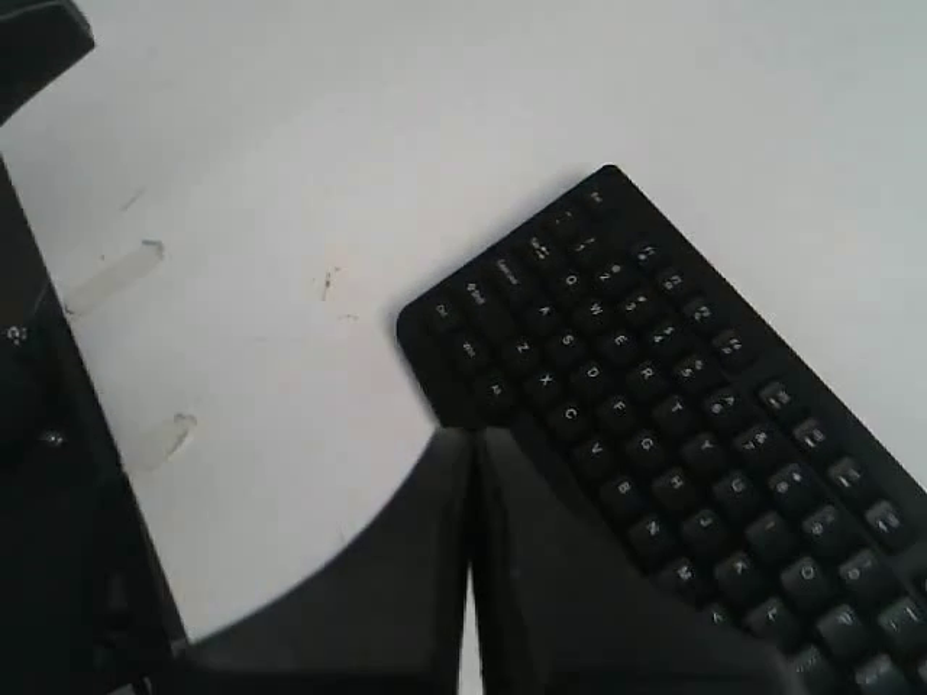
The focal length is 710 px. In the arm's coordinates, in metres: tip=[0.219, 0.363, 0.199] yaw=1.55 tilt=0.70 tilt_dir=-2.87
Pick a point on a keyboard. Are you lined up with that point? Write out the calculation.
Keyboard: at (681, 404)
Spot straight below the gripper: (568, 540)
Offset right in the picture ≈ 0.050 m
Offset up in the picture ≈ 0.055 m
Picture right, in the arm's axes = (cos(yaw), sin(yaw)) = (cos(1.55), sin(1.55)) = (0.021, 1.000)
Picture up, in the arm's axes = (-sin(yaw), cos(yaw)) = (-1.000, 0.021)
Move = offset right × picture right + offset up × picture up = 0.050 × (0.021, 1.000) + 0.055 × (-1.000, 0.021) = (-0.054, 0.051) m
Target = tip + move = (0.219, 0.363) + (-0.054, 0.051) = (0.165, 0.414) m
Distance to move = √((-0.054)² + 0.051²) = 0.074 m
Lined up (within 0.02 m)? 0.074 ≥ 0.02, so no
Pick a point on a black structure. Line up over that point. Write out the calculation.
Black structure: at (58, 479)
Spot straight below the gripper: (568, 540)
Offset right in the picture ≈ -0.261 m
Offset up in the picture ≈ 0.029 m
Picture right, in the arm's axes = (cos(yaw), sin(yaw)) = (cos(1.55), sin(1.55)) = (0.021, 1.000)
Picture up, in the arm's axes = (-sin(yaw), cos(yaw)) = (-1.000, 0.021)
Move = offset right × picture right + offset up × picture up = -0.261 × (0.021, 1.000) + 0.029 × (-1.000, 0.021) = (-0.034, -0.260) m
Target = tip + move = (0.219, 0.363) + (-0.034, -0.260) = (0.185, 0.103) m
Distance to move = √((-0.034)² + (-0.260)²) = 0.262 m
Lined up before the move (within 0.02 m)? 0.262 ≥ 0.02, so no
